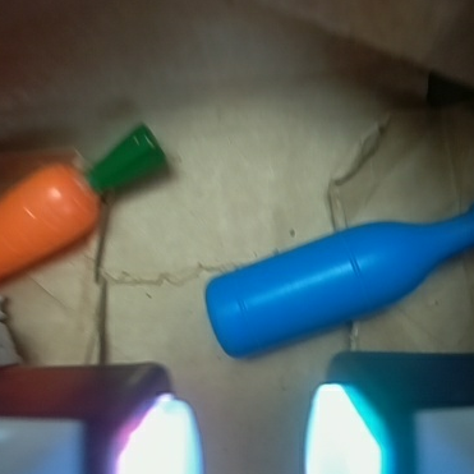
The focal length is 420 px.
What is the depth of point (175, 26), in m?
0.159
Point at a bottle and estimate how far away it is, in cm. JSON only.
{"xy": [343, 276], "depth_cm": 14.8}
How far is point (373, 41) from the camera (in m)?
0.127
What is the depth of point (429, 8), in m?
0.100
